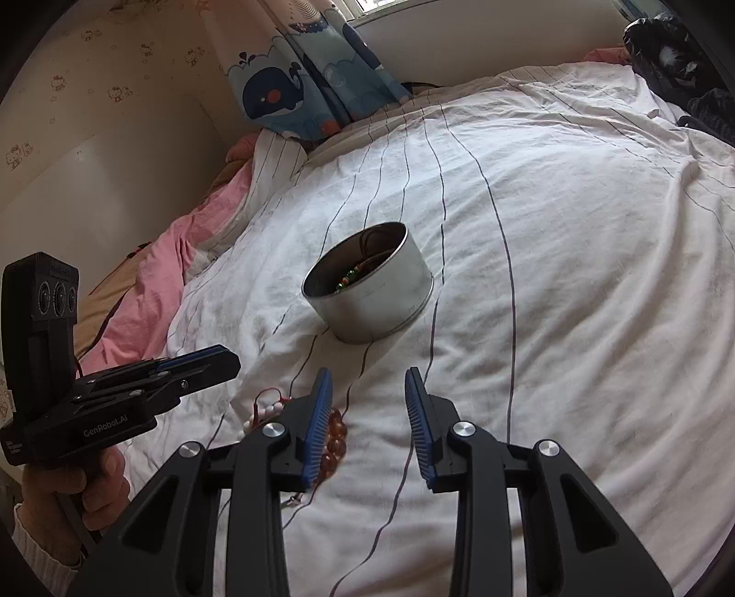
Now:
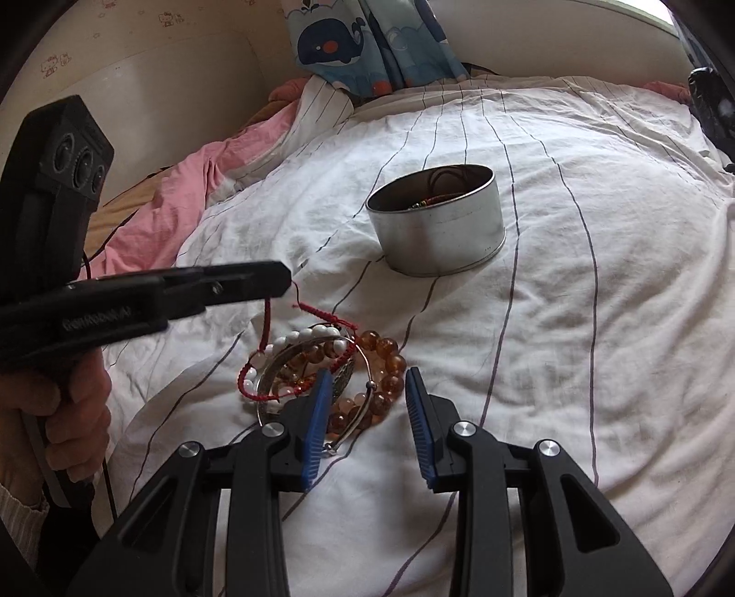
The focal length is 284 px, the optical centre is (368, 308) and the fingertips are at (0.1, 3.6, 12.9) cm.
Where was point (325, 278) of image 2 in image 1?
[280, 359]
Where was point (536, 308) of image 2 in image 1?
[455, 361]
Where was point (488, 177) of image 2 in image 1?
[403, 236]
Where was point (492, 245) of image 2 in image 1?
[416, 302]
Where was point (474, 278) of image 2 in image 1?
[399, 341]
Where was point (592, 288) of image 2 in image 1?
[510, 330]
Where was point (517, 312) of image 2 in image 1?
[436, 369]
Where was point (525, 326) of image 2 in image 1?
[443, 381]
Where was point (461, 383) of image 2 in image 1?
[388, 440]
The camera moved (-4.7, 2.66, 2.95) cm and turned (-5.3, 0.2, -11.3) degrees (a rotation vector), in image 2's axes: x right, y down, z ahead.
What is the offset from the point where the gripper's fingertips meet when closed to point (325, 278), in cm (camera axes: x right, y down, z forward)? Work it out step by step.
Match in image 1: (280, 359)
Lens distortion: small
With the camera's turn undone = (280, 359) rotated by (5.3, -0.2, 11.3) degrees = (274, 314)
Shift in x = 274 - 325 = -51 px
Pixels from centre = 274 - 368 = -94 px
Depth = (focal length · move right - pixels from centre · move ahead) / shift = (284 · (-4.7) - (-94) · 2.95) / (-51) = (-1334.8 - (-277.3)) / (-51) = -1057.5 / (-51) = 20.7 cm
Right of the camera = (x - centre x) · depth / focal length = (325 - 368) · 20.7 / 284 = -3.1 cm
Down from the camera = (y - centre y) · depth / focal length = (278 - 308) · 20.7 / 284 = -2.2 cm
Offset = (right, down, depth) - fingertips = (-3.1, -2.2, 20.7) - (0.1, 3.6, 12.9) = (-3.2, -5.8, 7.8) cm
Between the fingers? no
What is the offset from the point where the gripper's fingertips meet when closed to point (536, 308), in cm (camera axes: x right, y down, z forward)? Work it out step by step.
Match in image 1: (455, 361)
Lens distortion: too large to triangulate
Estimated depth ≈ 13.7 cm
Right of the camera ≈ 9.3 cm
Down from the camera ≈ 0.0 cm
Offset = (right, down, depth) - fingertips = (9.3, 0.0, 13.7) - (0.1, 3.6, 12.9) = (9.2, -3.6, 0.8) cm
Between the fingers? no
